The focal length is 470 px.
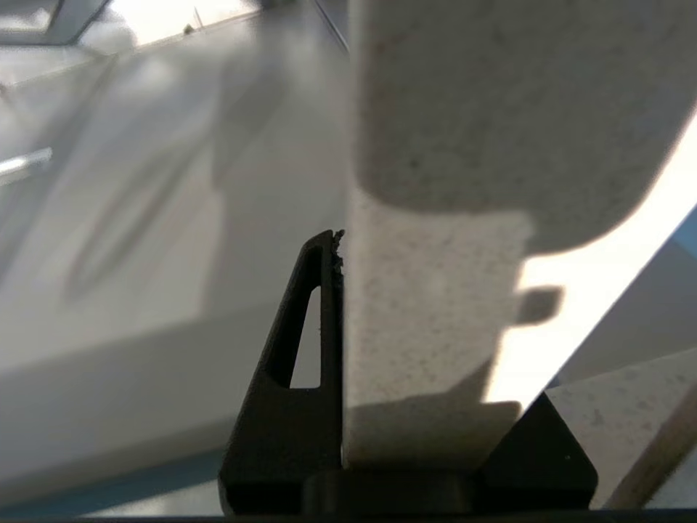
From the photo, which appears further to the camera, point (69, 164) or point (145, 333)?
point (69, 164)

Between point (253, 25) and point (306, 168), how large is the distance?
0.431 metres

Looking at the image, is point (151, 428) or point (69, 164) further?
point (69, 164)

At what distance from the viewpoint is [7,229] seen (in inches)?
13.36

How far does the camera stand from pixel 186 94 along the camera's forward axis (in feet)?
1.584

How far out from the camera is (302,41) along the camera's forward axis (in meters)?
0.524

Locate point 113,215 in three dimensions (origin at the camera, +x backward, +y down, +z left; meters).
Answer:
(-0.319, -0.032, 0.166)

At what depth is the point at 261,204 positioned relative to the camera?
28.8cm

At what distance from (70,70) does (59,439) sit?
0.708 meters

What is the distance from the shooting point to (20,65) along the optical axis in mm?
709

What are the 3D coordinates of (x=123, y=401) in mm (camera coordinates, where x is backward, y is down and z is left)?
(-194, 60, 97)

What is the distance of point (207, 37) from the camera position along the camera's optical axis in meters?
0.648

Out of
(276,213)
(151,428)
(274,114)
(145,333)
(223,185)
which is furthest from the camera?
(274,114)

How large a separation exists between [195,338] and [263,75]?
34.2 centimetres

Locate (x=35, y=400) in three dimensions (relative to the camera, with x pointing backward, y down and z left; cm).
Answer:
(-20.4, 6.4, 14.3)

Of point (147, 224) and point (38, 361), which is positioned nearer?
point (38, 361)

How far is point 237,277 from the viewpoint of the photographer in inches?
9.47

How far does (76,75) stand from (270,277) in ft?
2.077

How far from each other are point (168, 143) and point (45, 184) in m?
0.112

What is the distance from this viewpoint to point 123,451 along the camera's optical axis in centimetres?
17.6

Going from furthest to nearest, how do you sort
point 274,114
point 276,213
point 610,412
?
point 274,114 → point 276,213 → point 610,412

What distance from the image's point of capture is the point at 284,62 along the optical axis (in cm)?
48.6

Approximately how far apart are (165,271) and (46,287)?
8.0cm
